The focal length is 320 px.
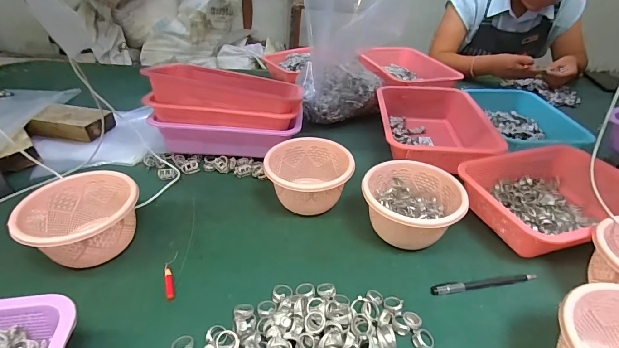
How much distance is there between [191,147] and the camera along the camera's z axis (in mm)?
673

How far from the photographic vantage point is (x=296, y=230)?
531mm

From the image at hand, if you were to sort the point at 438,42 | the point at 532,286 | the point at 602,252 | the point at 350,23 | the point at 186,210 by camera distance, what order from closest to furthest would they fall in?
the point at 602,252
the point at 532,286
the point at 186,210
the point at 350,23
the point at 438,42

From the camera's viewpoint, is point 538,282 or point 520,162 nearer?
point 538,282

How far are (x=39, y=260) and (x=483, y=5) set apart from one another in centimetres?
135.7

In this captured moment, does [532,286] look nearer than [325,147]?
Yes

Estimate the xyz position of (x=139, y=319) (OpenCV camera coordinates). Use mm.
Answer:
(-210, 180, 399)

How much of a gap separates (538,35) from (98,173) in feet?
4.526

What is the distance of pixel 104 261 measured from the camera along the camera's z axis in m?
0.463

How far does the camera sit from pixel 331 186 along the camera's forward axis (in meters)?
0.517

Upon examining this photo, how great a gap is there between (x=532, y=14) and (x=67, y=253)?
1.369m

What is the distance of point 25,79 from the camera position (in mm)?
1088

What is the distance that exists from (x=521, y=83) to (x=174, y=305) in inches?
46.39

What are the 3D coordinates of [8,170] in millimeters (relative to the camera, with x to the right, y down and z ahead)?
(-596, -8, 639)

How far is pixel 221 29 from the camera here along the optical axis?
6.266ft

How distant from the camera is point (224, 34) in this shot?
1.933m

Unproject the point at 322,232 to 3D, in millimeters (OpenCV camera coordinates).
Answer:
(22, 95, 525)

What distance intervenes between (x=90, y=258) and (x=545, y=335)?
1.931 feet

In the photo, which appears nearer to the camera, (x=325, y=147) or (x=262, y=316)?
(x=262, y=316)

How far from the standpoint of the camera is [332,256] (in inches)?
19.29

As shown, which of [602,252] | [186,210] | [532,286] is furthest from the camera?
[186,210]

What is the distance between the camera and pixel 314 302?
415mm

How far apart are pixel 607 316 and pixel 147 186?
702 mm
